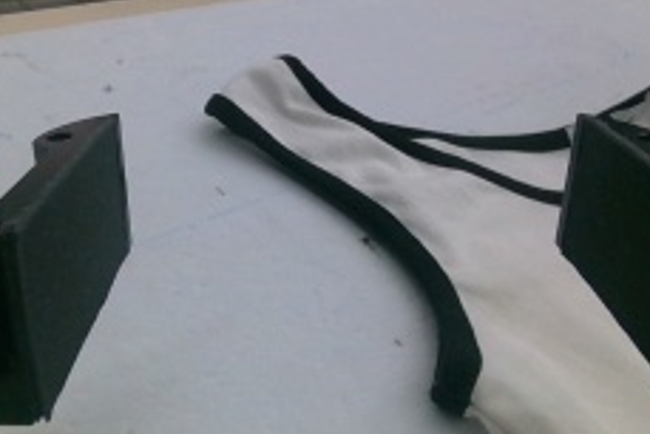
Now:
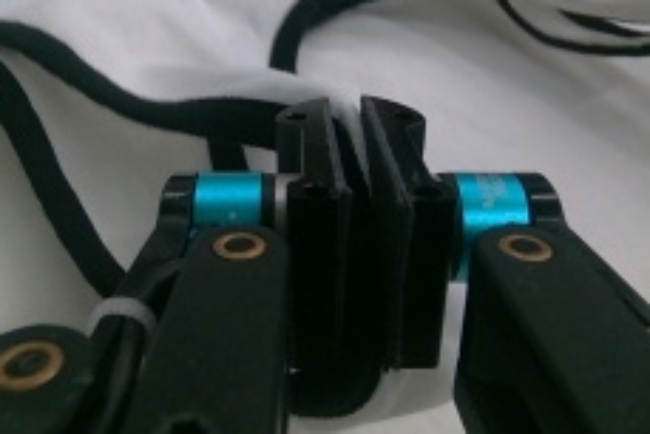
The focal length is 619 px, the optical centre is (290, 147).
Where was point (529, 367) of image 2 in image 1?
on the gripper
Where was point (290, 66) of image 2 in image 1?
out of view
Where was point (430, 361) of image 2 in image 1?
on the gripper
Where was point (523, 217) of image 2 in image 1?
on the gripper
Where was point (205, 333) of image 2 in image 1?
on the gripper
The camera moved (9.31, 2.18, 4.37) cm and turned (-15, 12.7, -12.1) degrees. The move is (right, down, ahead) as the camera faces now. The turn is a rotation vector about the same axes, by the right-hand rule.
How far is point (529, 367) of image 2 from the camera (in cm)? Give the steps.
Match in image 1: it moves with the camera, so can't triangulate
Depth ≈ 5.9 cm
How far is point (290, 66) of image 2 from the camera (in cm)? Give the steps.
Match in image 1: out of view, so can't triangulate
Depth ≈ 21.3 cm
